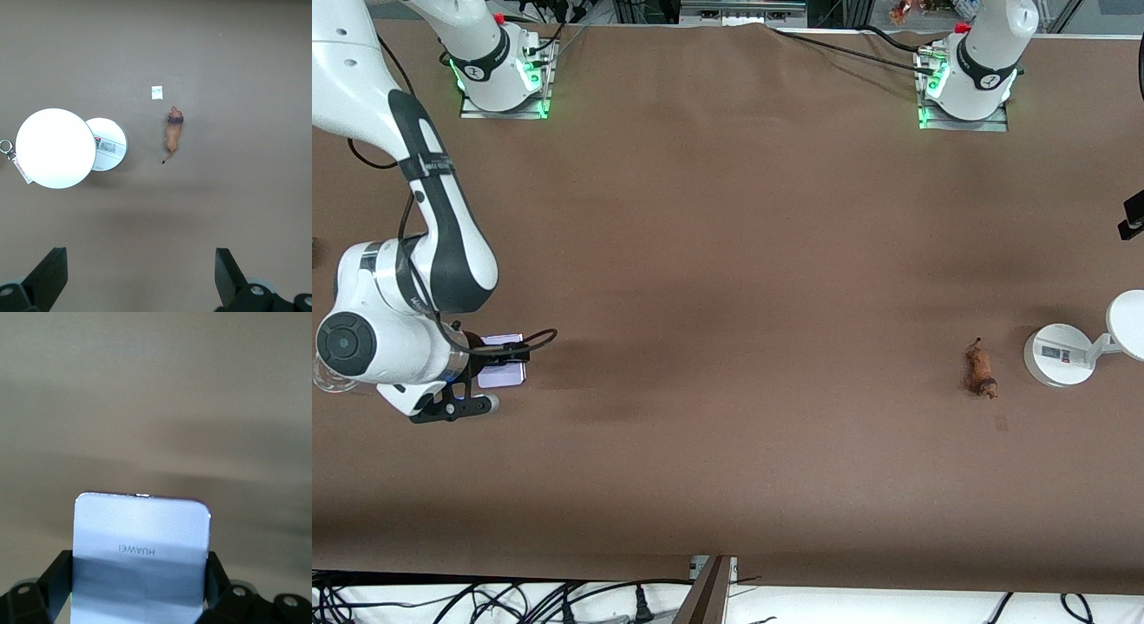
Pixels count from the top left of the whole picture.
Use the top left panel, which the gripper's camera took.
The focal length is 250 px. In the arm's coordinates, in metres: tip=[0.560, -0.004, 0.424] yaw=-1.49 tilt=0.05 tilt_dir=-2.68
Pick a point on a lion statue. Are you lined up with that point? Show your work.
Lion statue: at (173, 134)
Where the gripper would land: (150, 160)
Error right in the picture ~ 0.050 m
Error up in the picture ~ 0.063 m
Picture right, in the arm's axes = (cos(yaw), sin(yaw)) = (cos(-1.49), sin(-1.49)) = (0.081, -0.997)
Picture up, in the arm's axes = (-sin(yaw), cos(yaw)) = (0.997, 0.081)
Move = error right * picture right + error up * picture up = 0.050 * (0.081, -0.997) + 0.063 * (0.997, 0.081) = (0.067, -0.045) m
Target = tip + move = (0.560, -0.004) + (0.067, -0.045) = (0.627, -0.049) m
Distance to move = sqrt(0.067**2 + (-0.045)**2) = 0.081 m
Lined up (within 0.02 m)? 0.081 >= 0.02, so no
